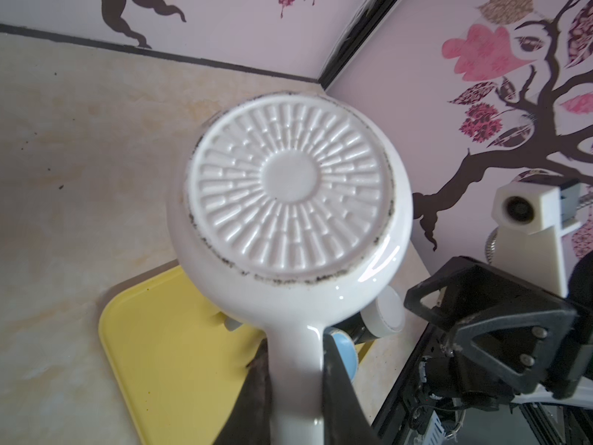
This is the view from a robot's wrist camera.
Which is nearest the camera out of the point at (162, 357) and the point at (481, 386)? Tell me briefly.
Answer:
The point at (162, 357), it seems.
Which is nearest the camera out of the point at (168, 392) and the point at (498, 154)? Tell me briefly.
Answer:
The point at (168, 392), it seems.
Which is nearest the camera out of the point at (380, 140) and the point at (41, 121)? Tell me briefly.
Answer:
The point at (380, 140), it seems.
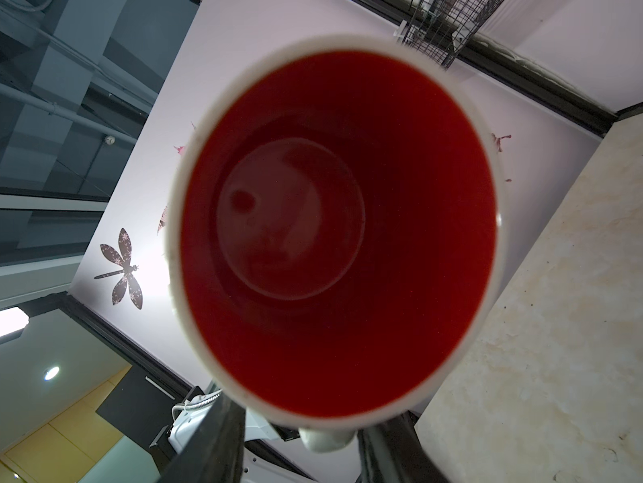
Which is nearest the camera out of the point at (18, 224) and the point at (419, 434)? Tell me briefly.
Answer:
The point at (419, 434), it seems.
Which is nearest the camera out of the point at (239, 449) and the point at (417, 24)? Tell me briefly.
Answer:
The point at (239, 449), it seems.
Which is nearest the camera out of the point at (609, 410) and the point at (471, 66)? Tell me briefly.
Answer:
The point at (609, 410), it seems.
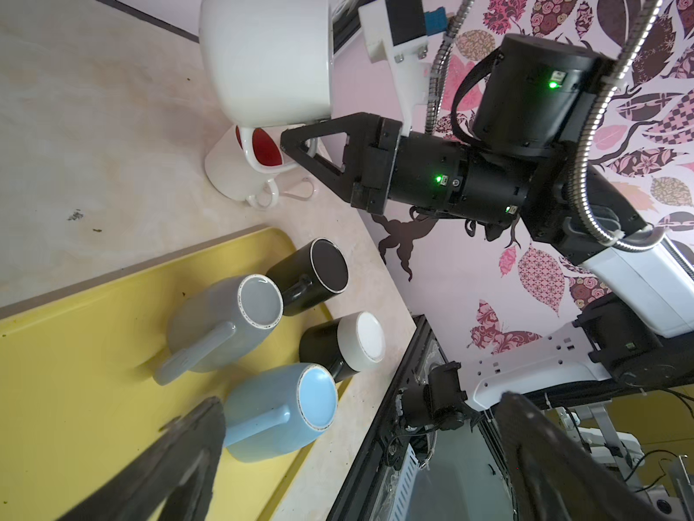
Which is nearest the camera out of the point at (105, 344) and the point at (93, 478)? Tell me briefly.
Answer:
The point at (93, 478), it seems.
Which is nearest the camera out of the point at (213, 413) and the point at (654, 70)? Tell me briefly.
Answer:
The point at (213, 413), it seems.
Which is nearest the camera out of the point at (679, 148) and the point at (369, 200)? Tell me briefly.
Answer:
The point at (369, 200), it seems.
